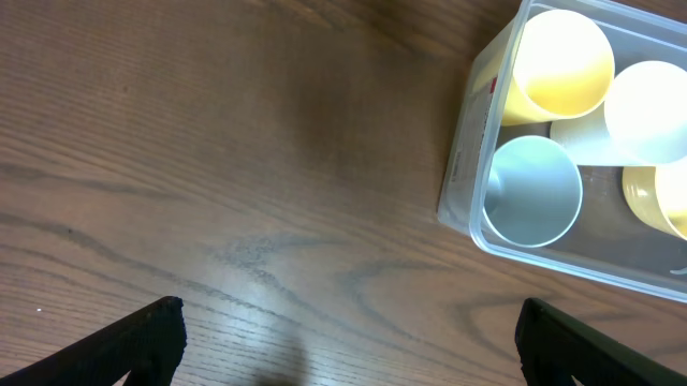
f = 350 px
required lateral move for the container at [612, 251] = Right
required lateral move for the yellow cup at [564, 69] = Right
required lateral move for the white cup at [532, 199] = Right
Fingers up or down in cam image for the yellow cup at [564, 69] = Up
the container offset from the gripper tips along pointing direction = 8.2 inches
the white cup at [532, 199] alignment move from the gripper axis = Right by 5.9 inches, then down by 2.2 inches
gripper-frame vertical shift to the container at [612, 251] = Down by 5.0 inches
